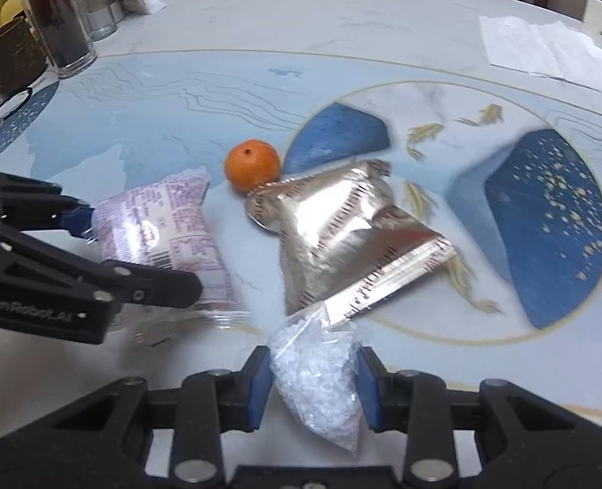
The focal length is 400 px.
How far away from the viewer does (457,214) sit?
248 mm

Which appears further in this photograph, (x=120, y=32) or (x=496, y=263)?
(x=120, y=32)

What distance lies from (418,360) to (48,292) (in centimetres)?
17.2

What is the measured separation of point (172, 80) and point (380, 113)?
227mm

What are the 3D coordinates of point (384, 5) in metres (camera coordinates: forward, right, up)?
(0.461, 0.108, 0.322)

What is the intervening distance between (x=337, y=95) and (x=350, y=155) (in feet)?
0.267

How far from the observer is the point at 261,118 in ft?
1.074

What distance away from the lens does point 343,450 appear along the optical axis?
17.3cm

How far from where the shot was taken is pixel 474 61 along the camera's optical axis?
36.1 cm

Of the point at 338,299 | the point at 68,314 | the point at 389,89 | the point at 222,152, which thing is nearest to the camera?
the point at 68,314

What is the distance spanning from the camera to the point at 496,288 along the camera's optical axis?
0.213 metres

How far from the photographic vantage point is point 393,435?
0.175 m

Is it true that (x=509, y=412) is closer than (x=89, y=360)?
Yes

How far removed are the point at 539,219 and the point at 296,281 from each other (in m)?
0.171

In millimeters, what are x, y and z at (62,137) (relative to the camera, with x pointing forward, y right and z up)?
(365, -256, 117)

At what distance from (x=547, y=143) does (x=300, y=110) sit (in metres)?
0.212

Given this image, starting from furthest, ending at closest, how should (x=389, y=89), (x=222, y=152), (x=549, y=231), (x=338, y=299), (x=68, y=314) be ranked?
(x=389, y=89) > (x=222, y=152) > (x=549, y=231) > (x=338, y=299) > (x=68, y=314)

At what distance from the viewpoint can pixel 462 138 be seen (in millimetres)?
290

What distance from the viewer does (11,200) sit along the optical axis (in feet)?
0.553

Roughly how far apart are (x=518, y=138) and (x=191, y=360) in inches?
11.48

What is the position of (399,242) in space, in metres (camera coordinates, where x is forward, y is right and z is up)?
(0.209, 0.052, 0.001)

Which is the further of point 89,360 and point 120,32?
point 120,32

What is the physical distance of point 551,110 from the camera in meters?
0.307
